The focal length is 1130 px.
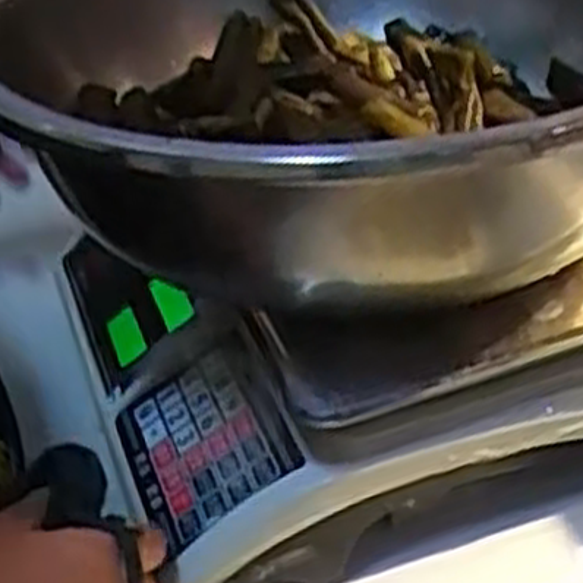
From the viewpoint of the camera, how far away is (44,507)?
0.51m

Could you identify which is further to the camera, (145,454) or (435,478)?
(145,454)

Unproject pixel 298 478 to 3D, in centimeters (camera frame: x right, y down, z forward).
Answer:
(0.3, 8.7, 52.0)

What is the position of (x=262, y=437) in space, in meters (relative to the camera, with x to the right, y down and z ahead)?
(-0.014, 0.072, 0.555)

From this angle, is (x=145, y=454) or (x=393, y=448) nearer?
(x=393, y=448)

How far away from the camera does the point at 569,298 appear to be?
56.7 centimetres

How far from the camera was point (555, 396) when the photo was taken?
53.7 centimetres

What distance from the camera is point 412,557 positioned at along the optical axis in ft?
1.89

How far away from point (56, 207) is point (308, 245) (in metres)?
0.29

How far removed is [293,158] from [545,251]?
0.15 m

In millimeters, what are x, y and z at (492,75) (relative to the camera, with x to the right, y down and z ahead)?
(118, -125, 675)

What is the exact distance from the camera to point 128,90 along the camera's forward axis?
69.3 cm

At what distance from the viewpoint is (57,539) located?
472mm

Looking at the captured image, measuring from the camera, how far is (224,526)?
1.714 feet

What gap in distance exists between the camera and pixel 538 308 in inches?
21.89

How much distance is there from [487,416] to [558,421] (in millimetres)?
40

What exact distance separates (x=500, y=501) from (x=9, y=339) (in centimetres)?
41.2

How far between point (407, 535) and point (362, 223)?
0.523 feet

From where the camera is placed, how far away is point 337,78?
0.72 meters

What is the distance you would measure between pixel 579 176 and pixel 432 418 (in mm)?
128
